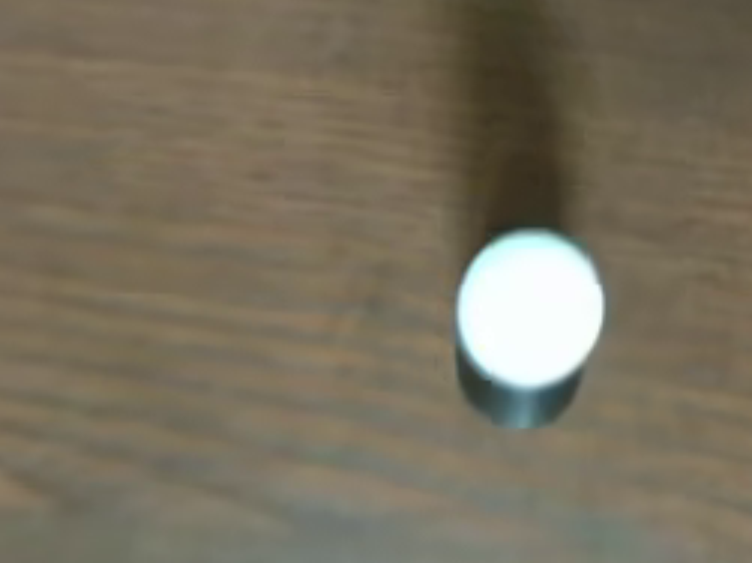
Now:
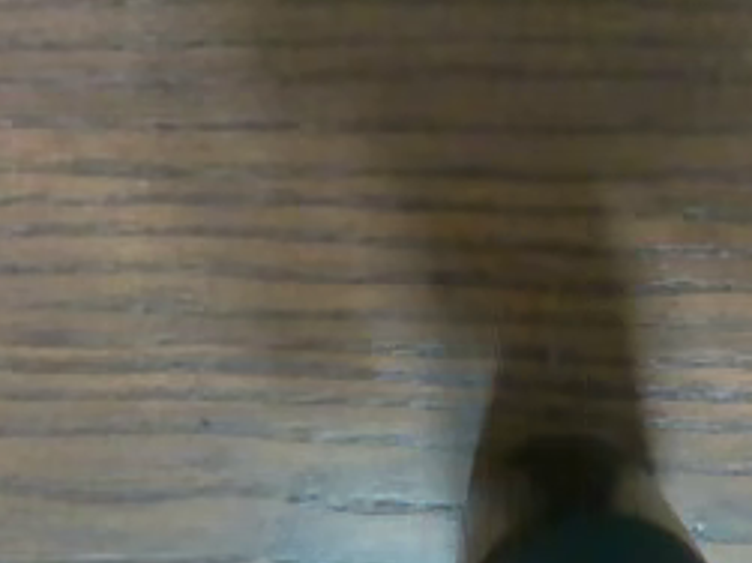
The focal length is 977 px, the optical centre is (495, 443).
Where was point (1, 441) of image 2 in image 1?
[223, 231]
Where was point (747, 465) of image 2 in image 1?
[616, 287]
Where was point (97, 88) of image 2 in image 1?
[306, 59]
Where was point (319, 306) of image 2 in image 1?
[402, 179]
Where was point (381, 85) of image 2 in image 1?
[448, 73]
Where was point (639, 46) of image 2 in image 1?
[577, 70]
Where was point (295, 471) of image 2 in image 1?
[377, 264]
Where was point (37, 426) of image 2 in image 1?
[244, 225]
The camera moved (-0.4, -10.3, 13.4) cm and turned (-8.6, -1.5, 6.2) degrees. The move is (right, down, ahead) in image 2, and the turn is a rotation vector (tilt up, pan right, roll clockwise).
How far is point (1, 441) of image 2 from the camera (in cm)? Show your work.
Match in image 1: (223, 231)
Lens distortion: small
Corrected for the turn = (223, 231) rotated by (8.6, 1.5, -6.2) degrees = (209, 105)
Parallax in y = 105 - 441 = -336 px
Pixels from centre = 105 - 443 = -338 px
Depth = (focal length × move down - pixels from centre × move ahead) / parallax = (977 × (-10.3) - (-338) × 13.4) / (-336) = (-10063.1 - (-4529.2)) / (-336) = -5533.9 / (-336) = 16.5 cm
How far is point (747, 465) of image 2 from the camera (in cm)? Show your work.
Match in image 1: (616, 287)
Lens distortion: small
Corrected for the turn = (616, 287) rotated by (8.6, 1.5, -6.2) degrees = (621, 117)
Parallax in y = 117 - 465 = -348 px
Pixels from centre = 117 - 443 = -326 px
Depth = (focal length × move down - pixels from centre × move ahead) / parallax = (977 × (-10.3) - (-326) × 13.4) / (-348) = (-10063.1 - (-4368.4)) / (-348) = -5694.7 / (-348) = 16.4 cm
